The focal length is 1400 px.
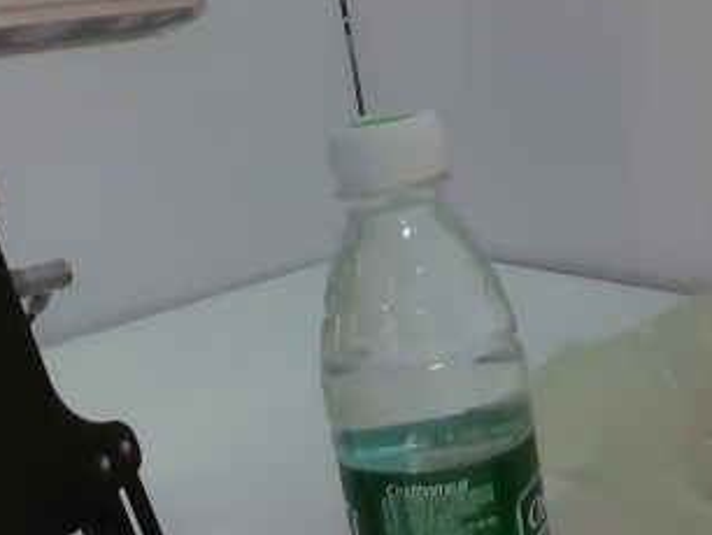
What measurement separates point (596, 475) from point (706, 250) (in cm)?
33.6

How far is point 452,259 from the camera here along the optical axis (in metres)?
0.398

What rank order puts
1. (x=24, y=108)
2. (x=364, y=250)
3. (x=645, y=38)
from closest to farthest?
(x=364, y=250), (x=645, y=38), (x=24, y=108)

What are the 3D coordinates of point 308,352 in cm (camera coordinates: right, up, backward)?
(-2.8, -5.0, -82.1)

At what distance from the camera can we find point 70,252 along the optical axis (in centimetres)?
95.1

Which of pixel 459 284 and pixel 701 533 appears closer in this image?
pixel 459 284

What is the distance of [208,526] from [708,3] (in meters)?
0.387

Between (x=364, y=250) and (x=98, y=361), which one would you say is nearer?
(x=364, y=250)

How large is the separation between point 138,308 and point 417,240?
0.612 m

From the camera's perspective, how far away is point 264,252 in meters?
1.026

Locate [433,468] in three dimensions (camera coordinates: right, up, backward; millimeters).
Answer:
(22, -56, -394)

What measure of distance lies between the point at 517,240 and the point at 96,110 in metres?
0.295

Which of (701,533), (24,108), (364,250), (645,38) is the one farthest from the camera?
(24,108)

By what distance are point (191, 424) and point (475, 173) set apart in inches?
12.80

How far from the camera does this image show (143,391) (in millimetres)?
803

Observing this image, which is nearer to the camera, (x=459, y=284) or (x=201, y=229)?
(x=459, y=284)

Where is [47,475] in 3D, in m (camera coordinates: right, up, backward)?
(-0.084, -0.057, -0.376)

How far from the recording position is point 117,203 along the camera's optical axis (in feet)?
3.162

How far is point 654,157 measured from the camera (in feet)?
2.701

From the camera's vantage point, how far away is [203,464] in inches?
26.33

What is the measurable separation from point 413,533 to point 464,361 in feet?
0.170

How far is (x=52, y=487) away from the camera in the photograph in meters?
0.377

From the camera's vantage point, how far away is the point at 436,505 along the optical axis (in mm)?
396
